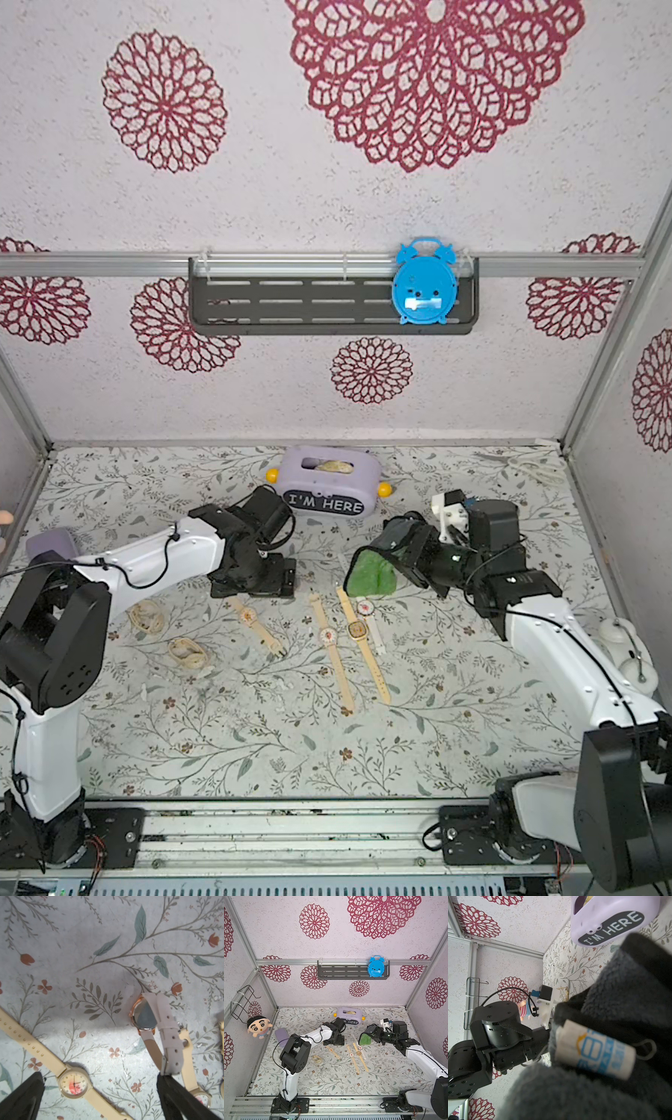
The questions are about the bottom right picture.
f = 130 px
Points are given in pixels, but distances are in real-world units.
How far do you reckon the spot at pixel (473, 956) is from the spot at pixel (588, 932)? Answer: 69.7 cm.
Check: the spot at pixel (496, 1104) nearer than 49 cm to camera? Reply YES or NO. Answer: NO.
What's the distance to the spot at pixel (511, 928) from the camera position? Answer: 64.8 cm.
